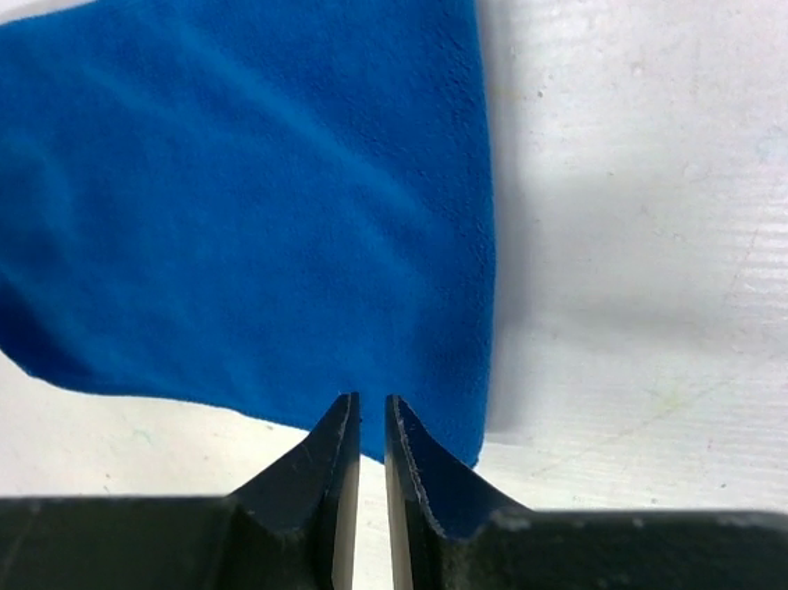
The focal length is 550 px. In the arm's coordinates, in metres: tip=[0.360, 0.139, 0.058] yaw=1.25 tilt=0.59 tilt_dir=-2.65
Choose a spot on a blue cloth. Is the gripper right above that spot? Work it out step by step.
Blue cloth: pixel (205, 199)
Where the gripper would land: (428, 339)
Gap right in the picture ≈ -0.087 m
Gap up in the picture ≈ 0.039 m
Picture right, in the arm's axes = (cos(yaw), sin(yaw)) = (cos(1.25), sin(1.25)) = (0.315, 0.949)
Picture up, in the arm's axes = (-sin(yaw), cos(yaw)) = (-0.949, 0.315)
Move = gap right × picture right + gap up × picture up = -0.087 × (0.315, 0.949) + 0.039 × (-0.949, 0.315) = (-0.064, -0.070) m
Target = tip + move = (0.360, 0.139) + (-0.064, -0.070) = (0.296, 0.069) m
Length of the move = √((-0.064)² + (-0.070)²) = 0.095 m
Lined up (within 0.02 m)? 0.095 ≥ 0.02, so no
